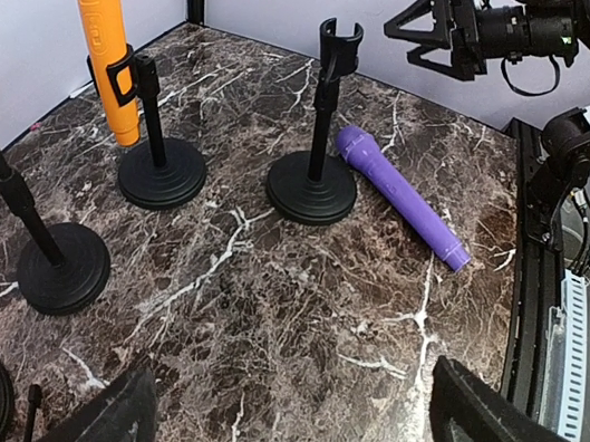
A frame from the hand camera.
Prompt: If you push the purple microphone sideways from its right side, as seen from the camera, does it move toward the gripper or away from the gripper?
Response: Toward the gripper

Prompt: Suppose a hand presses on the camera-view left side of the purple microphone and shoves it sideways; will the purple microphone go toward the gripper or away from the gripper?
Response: Away from the gripper

